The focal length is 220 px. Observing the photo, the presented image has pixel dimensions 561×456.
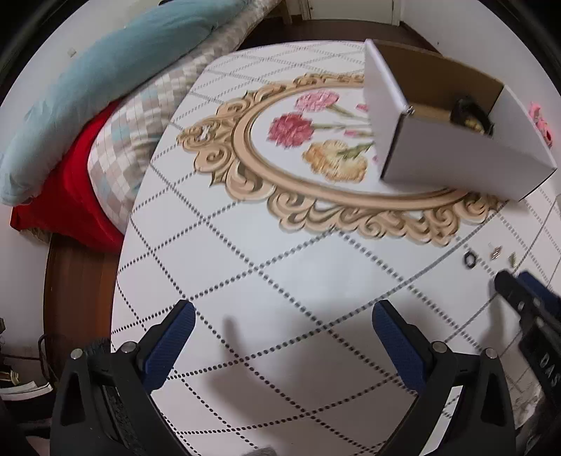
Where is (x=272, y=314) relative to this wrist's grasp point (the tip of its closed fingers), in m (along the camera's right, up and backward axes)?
(-0.006, -0.016, -0.008)

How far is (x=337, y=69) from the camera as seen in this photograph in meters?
0.21

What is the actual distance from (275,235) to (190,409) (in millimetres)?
165

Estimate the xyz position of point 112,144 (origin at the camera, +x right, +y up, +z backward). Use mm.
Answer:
(-246, 136, -217)

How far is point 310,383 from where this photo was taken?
0.12m

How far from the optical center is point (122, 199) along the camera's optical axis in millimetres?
231

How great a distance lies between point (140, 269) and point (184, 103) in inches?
9.11

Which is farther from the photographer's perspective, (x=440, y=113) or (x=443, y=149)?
(x=440, y=113)

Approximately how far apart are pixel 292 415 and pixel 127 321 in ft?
0.56

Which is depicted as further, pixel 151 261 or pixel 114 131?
pixel 114 131

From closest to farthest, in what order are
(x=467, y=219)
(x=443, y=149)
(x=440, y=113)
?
1. (x=443, y=149)
2. (x=467, y=219)
3. (x=440, y=113)

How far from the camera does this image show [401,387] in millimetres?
106

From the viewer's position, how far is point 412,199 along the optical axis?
0.14 metres

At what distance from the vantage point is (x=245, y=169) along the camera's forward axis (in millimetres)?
178

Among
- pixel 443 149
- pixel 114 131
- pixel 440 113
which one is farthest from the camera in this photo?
pixel 114 131

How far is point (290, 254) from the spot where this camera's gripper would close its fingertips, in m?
0.03

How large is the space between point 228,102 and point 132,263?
21.0 cm

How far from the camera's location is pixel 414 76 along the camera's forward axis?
13.8 cm

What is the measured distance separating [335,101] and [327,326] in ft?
0.69

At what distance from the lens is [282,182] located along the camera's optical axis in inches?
6.59

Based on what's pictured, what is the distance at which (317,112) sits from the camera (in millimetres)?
186

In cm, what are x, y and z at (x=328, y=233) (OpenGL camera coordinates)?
(3.2, 0.4, -14.8)

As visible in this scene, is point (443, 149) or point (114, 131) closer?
point (443, 149)

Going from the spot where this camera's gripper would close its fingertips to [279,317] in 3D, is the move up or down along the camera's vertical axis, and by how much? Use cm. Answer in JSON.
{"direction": "down", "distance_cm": 1.8}

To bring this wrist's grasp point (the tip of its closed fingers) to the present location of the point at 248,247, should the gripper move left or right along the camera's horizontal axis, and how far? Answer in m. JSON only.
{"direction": "left", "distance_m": 0.024}

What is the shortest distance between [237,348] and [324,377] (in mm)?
64

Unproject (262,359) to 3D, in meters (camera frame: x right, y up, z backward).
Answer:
(-0.014, -0.083, -0.131)
